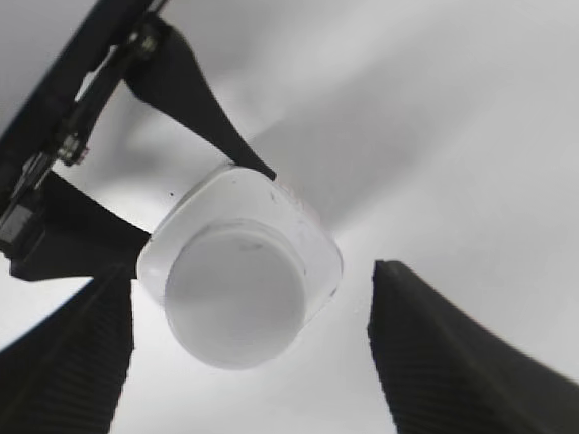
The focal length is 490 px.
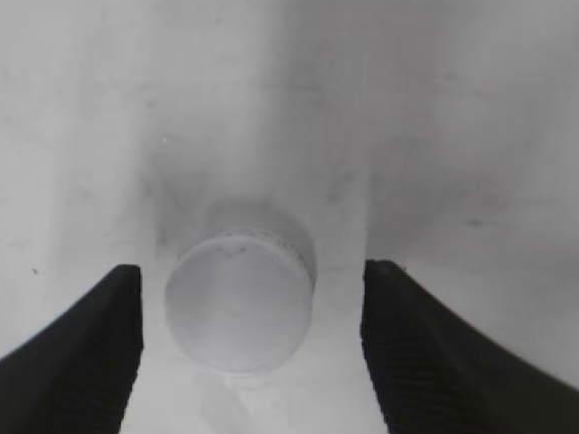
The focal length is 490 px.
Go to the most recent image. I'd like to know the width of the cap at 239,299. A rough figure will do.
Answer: 0.04 meters
